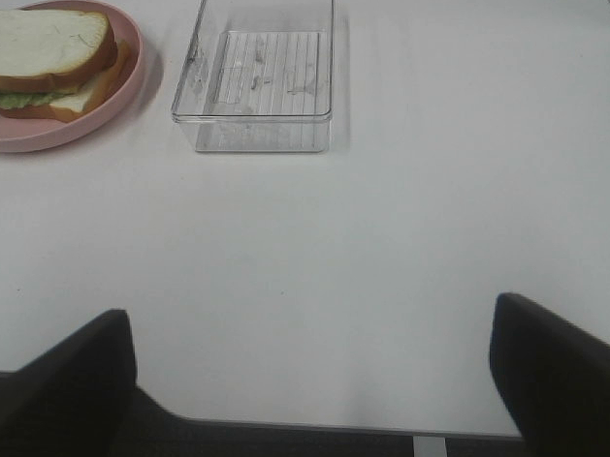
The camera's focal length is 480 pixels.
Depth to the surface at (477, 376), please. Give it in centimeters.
32.0 cm
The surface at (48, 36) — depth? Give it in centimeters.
44.8 cm
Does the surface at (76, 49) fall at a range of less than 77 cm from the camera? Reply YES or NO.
YES
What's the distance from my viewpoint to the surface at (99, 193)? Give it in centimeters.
41.4 cm
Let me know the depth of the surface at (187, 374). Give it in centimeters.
33.0 cm
